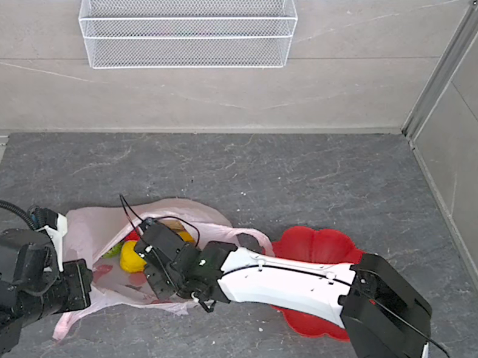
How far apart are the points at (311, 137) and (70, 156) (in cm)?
66.5
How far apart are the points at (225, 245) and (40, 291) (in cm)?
26.3
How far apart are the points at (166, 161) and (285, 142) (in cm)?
33.2
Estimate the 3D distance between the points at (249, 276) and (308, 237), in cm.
44.5
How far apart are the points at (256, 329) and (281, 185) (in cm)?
37.8
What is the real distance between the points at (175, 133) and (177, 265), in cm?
61.8
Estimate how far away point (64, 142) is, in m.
1.219
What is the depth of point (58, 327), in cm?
64.3
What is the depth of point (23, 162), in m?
1.169
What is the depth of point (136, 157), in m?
1.182
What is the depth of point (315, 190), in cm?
111.1
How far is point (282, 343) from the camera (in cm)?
86.8
